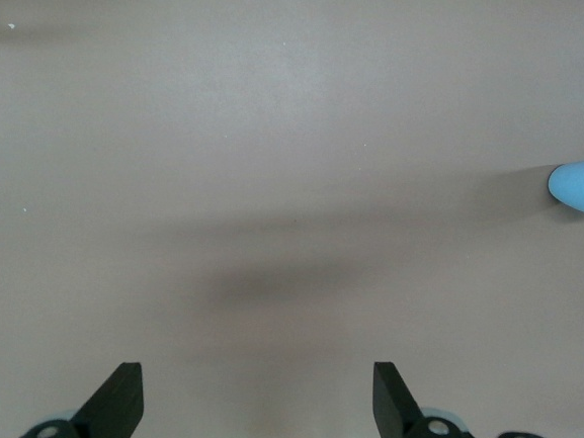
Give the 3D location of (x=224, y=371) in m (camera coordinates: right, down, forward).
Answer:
(-0.112, 0.251, 0.638)

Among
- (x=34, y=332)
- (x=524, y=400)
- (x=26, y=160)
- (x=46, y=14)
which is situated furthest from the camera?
(x=524, y=400)

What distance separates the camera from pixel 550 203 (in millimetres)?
589

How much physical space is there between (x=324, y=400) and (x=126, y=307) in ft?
1.183

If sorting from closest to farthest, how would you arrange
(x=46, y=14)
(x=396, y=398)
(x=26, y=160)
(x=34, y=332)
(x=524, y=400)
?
(x=396, y=398), (x=46, y=14), (x=26, y=160), (x=34, y=332), (x=524, y=400)

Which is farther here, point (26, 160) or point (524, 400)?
point (524, 400)

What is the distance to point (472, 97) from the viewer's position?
54.6cm

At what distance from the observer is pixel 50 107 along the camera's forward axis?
0.526 m

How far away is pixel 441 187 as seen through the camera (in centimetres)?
57.6

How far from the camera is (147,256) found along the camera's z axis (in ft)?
1.917

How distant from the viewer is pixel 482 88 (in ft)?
1.783

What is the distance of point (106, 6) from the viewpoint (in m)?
0.499

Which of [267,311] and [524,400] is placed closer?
[267,311]

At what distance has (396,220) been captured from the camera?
1.920ft

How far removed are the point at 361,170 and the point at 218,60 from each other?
248 millimetres

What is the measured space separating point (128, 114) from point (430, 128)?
1.379 ft

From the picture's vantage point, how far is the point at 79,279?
58.9 cm

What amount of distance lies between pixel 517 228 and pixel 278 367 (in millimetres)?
432

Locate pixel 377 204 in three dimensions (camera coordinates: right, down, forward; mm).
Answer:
(124, -21, 578)

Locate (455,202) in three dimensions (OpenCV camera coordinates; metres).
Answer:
(0.242, -0.024, 0.582)

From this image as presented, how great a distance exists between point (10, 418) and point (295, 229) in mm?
580

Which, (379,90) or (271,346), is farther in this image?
(271,346)

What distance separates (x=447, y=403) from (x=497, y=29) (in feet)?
1.917
